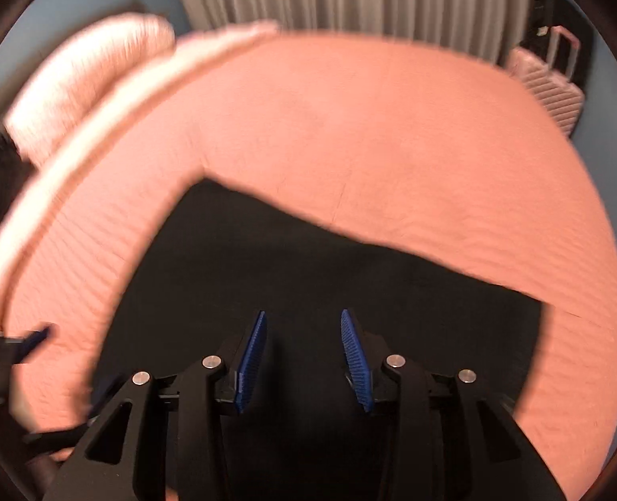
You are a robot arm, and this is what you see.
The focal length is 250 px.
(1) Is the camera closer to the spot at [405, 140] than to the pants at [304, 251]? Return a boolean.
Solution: false
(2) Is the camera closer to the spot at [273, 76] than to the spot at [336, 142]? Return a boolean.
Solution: false
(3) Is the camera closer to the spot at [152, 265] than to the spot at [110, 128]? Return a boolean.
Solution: true
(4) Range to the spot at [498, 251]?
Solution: 186 mm
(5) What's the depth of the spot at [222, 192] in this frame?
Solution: 216 mm
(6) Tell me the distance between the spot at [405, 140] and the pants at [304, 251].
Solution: 203 mm
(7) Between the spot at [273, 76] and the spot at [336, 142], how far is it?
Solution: 279 mm
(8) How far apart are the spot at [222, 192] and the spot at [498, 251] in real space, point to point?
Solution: 271 mm
